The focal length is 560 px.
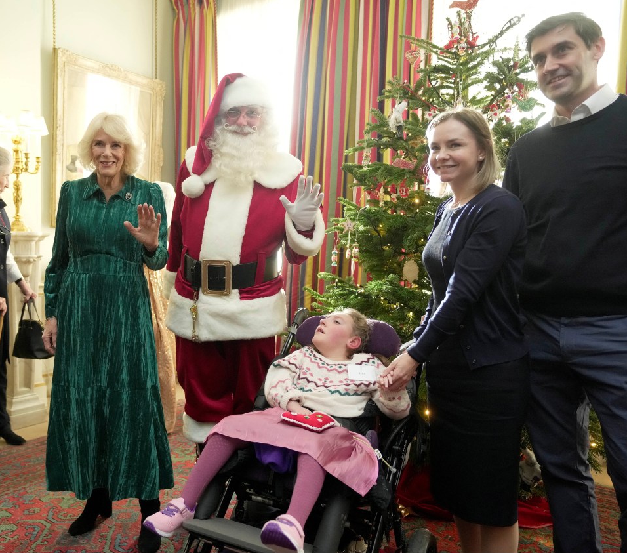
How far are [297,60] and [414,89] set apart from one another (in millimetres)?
1899

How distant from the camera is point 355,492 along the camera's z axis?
1616 mm

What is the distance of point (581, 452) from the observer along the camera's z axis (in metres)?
1.74

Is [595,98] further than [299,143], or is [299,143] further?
[299,143]

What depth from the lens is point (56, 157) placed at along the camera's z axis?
4.46 meters

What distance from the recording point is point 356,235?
2849 mm

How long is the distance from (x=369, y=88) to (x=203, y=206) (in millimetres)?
2231

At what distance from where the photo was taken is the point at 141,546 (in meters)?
2.19

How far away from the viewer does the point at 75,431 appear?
2.18 m

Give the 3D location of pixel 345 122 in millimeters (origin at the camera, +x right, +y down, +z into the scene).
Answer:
(240, -1162, 4187)

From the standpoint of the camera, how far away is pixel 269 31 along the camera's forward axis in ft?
15.7

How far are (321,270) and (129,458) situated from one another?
240 centimetres

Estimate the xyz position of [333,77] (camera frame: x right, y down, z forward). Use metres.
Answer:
(0.15, -1.52, 4.24)

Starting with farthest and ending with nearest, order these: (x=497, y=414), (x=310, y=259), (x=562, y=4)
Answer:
1. (x=310, y=259)
2. (x=562, y=4)
3. (x=497, y=414)

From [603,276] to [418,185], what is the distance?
1342mm

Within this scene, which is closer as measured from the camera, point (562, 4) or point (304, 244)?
point (304, 244)

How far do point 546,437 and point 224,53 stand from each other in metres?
4.43

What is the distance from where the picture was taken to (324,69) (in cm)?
431

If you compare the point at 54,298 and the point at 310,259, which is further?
the point at 310,259

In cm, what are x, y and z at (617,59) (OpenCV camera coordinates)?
(180, -129, 329)

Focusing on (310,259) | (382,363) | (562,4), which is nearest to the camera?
(382,363)

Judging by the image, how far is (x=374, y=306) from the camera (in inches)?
110

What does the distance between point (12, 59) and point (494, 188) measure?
12.0 ft
